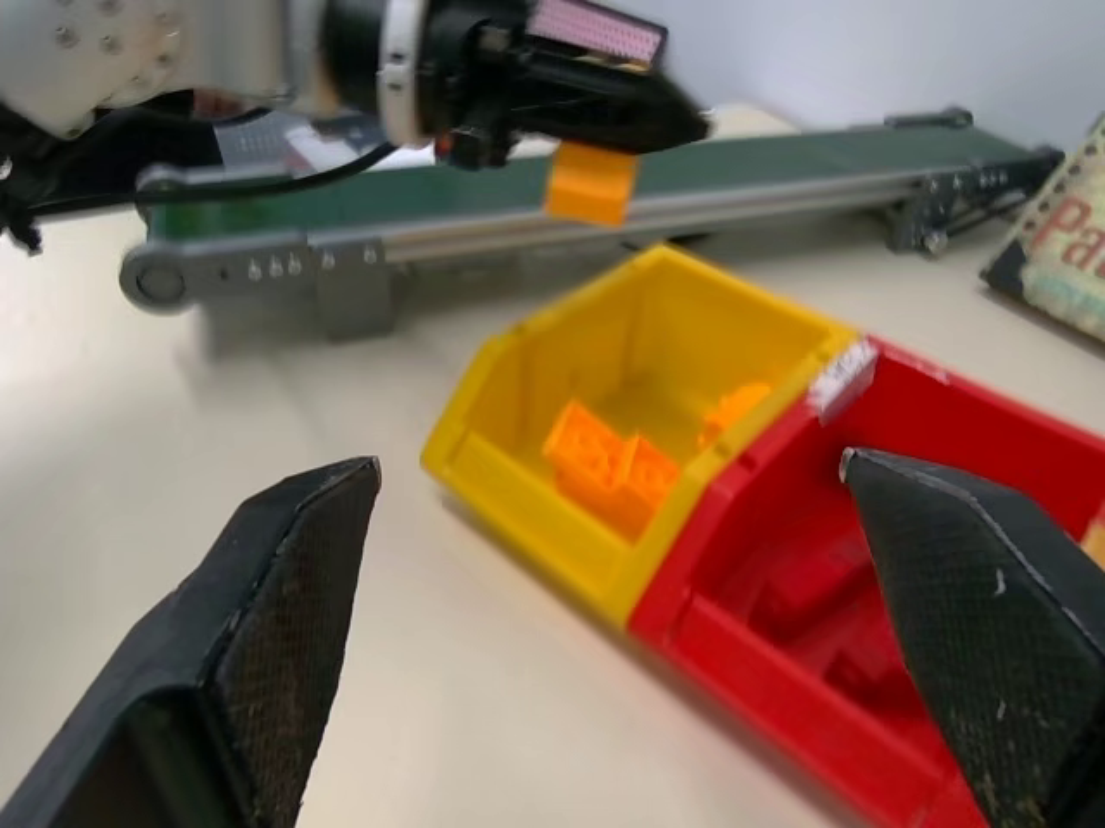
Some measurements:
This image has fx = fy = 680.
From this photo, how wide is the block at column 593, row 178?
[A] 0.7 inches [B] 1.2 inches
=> [B] 1.2 inches
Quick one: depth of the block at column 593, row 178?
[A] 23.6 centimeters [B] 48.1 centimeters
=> [A] 23.6 centimeters
